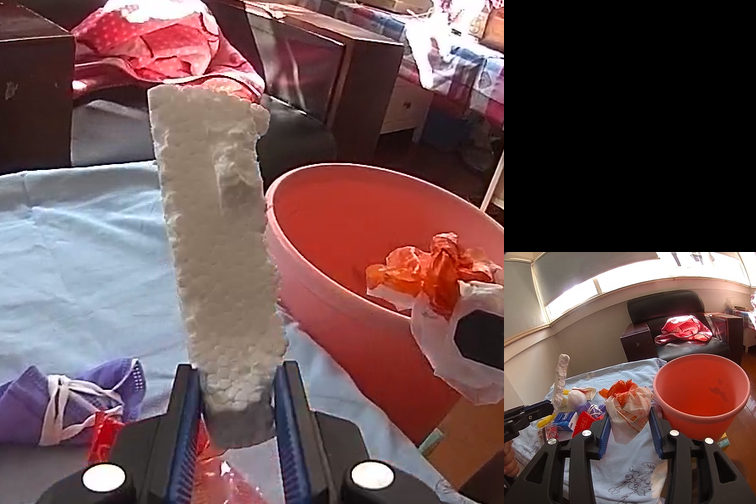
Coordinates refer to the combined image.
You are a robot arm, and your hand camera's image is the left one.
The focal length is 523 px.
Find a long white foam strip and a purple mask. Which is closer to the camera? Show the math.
Long white foam strip: at (219, 251), depth ≈ 13.0 cm
Purple mask: at (58, 395), depth ≈ 23.1 cm
Depths: 13.0 < 23.1
Closer to the camera: long white foam strip
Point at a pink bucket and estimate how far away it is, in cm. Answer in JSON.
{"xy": [329, 217], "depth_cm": 47.2}
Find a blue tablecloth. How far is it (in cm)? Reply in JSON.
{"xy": [41, 251], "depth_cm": 35.1}
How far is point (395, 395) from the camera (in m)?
0.32
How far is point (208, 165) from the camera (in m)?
0.14
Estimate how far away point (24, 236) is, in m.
0.36
